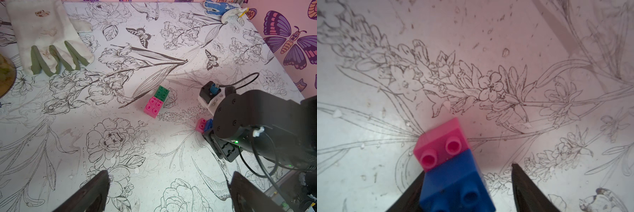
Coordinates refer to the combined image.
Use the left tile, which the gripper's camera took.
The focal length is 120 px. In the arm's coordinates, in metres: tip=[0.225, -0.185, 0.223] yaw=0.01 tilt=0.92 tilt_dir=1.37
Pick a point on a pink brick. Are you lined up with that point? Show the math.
Pink brick: at (154, 107)
Going straight down, the gripper lands at: (146, 171)
Offset right in the picture ~ 0.003 m
Offset up in the picture ~ 0.123 m
Picture right, in the arm's axes = (cos(yaw), sin(yaw)) = (cos(0.01), sin(0.01)) = (1.000, 0.010)
Picture up, in the arm's axes = (-sin(yaw), cos(yaw)) = (-0.010, 1.000)
Move = offset right * picture right + offset up * picture up = 0.003 * (1.000, 0.010) + 0.123 * (-0.010, 1.000) = (0.002, 0.123) m
Goal = tip + move = (0.225, -0.185) + (0.002, 0.123) = (0.227, -0.062) m
Distance to move = sqrt(0.002**2 + 0.123**2) = 0.123 m
Lined up (within 0.02 m)? 0.123 >= 0.02, so no
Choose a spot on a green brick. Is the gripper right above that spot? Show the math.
Green brick: at (162, 93)
Going straight down, the gripper lands at: (146, 171)
Offset right in the picture ~ 0.026 m
Offset up in the picture ~ 0.180 m
Picture right, in the arm's axes = (cos(yaw), sin(yaw)) = (cos(0.01), sin(0.01)) = (1.000, 0.010)
Picture up, in the arm's axes = (-sin(yaw), cos(yaw)) = (-0.010, 1.000)
Move = offset right * picture right + offset up * picture up = 0.026 * (1.000, 0.010) + 0.180 * (-0.010, 1.000) = (0.024, 0.180) m
Goal = tip + move = (0.225, -0.185) + (0.024, 0.180) = (0.249, -0.005) m
Distance to move = sqrt(0.024**2 + 0.180**2) = 0.182 m
Lined up (within 0.02 m)? 0.182 >= 0.02, so no
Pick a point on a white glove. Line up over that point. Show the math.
White glove: at (47, 38)
Going straight down, the gripper lands at: (146, 171)
Offset right in the picture ~ -0.278 m
Offset up in the picture ~ 0.295 m
Picture right, in the arm's axes = (cos(yaw), sin(yaw)) = (cos(0.01), sin(0.01)) = (1.000, 0.010)
Picture up, in the arm's axes = (-sin(yaw), cos(yaw)) = (-0.010, 1.000)
Move = offset right * picture right + offset up * picture up = -0.278 * (1.000, 0.010) + 0.295 * (-0.010, 1.000) = (-0.281, 0.292) m
Goal = tip + move = (0.225, -0.185) + (-0.281, 0.292) = (-0.056, 0.107) m
Distance to move = sqrt((-0.281)**2 + 0.292**2) = 0.405 m
Lined up to begin with (within 0.02 m)? 0.405 >= 0.02, so no
